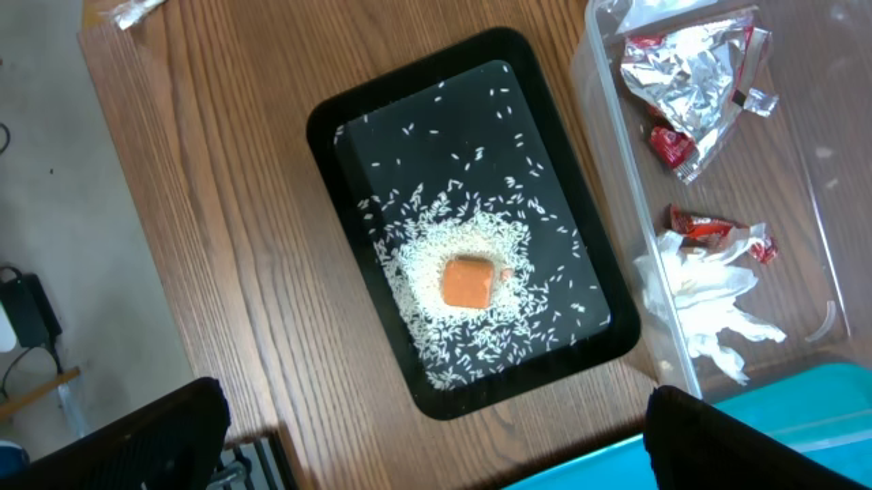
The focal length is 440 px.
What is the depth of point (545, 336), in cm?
37.8
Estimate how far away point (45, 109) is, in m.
1.261
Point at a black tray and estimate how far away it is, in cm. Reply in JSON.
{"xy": [500, 46], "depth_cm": 36.6}
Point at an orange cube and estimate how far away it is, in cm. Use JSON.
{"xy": [468, 278], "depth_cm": 35.5}
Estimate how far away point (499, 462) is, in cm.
38.7
